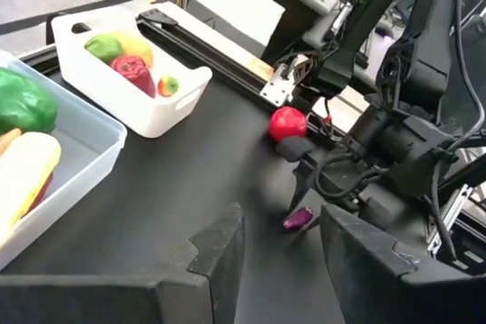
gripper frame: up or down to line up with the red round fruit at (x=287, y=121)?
down
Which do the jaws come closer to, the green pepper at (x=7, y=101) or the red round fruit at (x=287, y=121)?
the green pepper
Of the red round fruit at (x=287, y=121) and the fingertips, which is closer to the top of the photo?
the red round fruit at (x=287, y=121)
